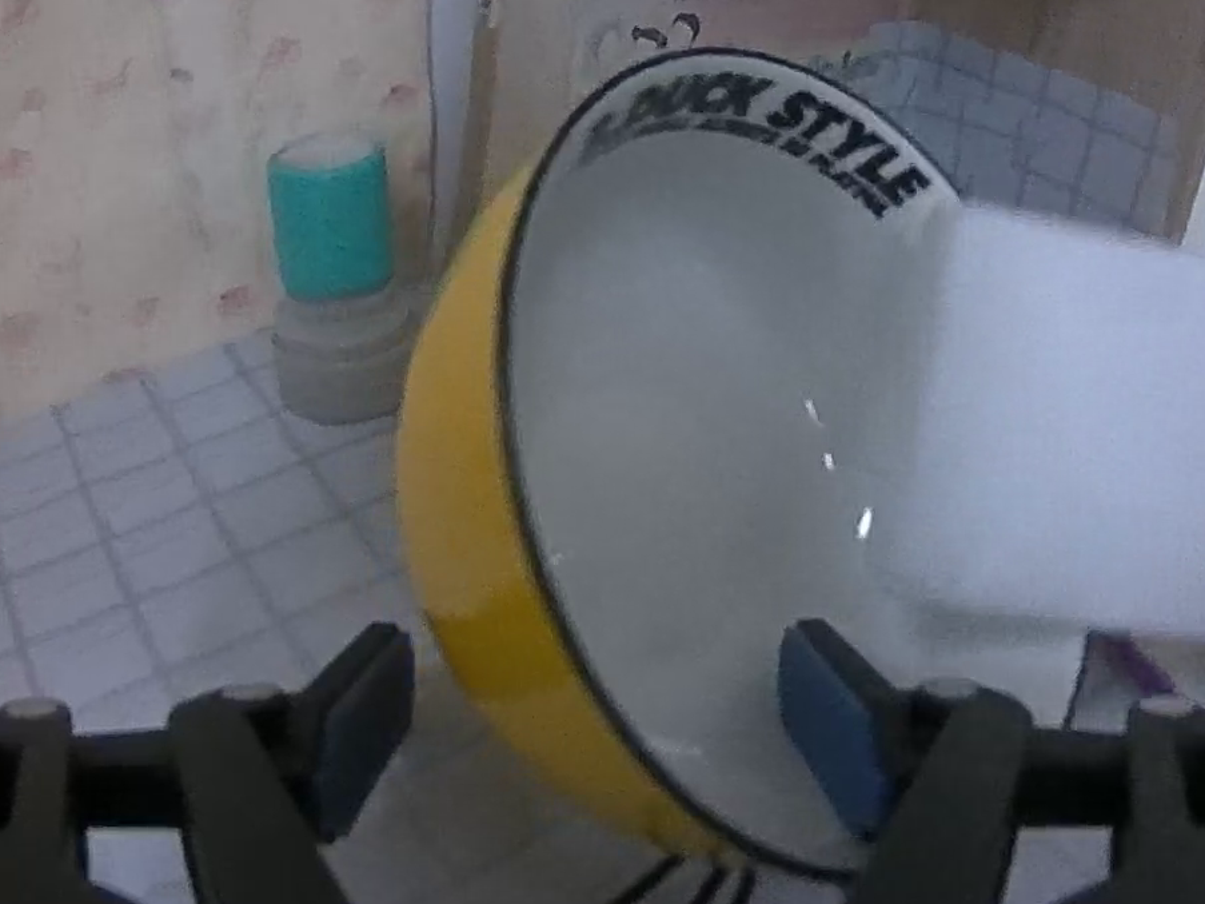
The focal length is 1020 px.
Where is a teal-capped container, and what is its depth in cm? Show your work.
Pixel: (326, 180)
Edges: (272, 222), (389, 208)
Apparent span = sqrt((389 - 272)^2 + (222 - 208)^2) = 118 px
True span: about 2.6 cm
Distance from the camera = focal length * true span / apparent span = 1020 * 2.6 / 118 = 22.5 cm
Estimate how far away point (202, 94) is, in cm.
21.6
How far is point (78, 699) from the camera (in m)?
0.161
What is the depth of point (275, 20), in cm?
21.8
